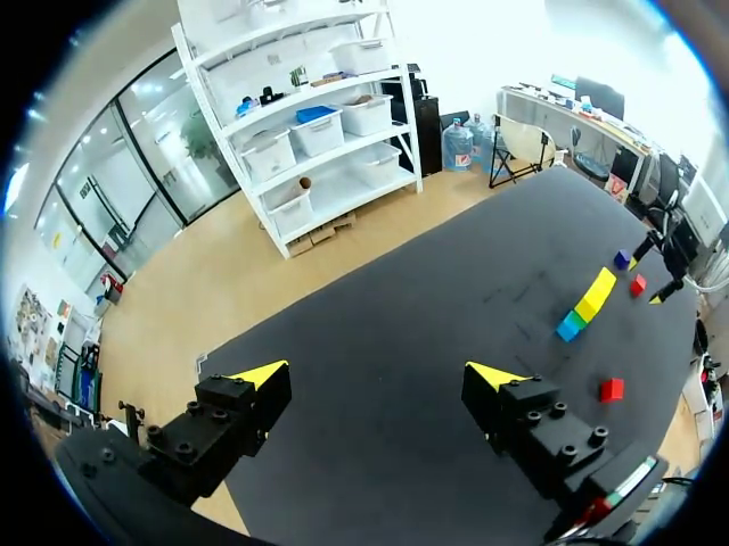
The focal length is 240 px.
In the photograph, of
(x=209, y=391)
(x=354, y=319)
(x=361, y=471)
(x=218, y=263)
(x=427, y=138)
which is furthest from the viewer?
(x=218, y=263)

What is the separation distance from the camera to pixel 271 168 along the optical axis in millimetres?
1144

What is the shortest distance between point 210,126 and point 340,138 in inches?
29.24

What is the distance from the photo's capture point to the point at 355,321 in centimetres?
37.4

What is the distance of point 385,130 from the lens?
1.32m

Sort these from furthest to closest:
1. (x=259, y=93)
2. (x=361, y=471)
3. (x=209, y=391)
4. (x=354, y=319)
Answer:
(x=259, y=93) → (x=354, y=319) → (x=361, y=471) → (x=209, y=391)

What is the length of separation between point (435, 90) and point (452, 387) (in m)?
2.25

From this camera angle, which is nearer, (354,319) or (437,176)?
(354,319)

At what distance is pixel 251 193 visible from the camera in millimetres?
1154

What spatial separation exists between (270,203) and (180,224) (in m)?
1.99

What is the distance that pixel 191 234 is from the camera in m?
2.16

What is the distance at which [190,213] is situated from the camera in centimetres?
230.9

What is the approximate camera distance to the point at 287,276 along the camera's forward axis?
1.49m

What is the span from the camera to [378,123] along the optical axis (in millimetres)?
1263

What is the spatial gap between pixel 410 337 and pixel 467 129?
2.00 meters

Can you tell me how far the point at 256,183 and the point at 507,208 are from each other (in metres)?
1.26

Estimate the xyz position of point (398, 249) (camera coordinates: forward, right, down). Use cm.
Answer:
(44.8, 4.3, -5.3)

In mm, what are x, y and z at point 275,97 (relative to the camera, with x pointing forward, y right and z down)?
(1012, -584, -1057)

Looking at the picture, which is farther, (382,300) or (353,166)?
(353,166)

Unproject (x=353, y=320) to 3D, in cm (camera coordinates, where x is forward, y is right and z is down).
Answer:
(37.5, -3.4, 6.7)

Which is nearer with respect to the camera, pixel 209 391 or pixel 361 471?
pixel 209 391

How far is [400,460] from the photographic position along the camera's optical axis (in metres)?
0.24

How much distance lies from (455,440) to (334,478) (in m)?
0.17
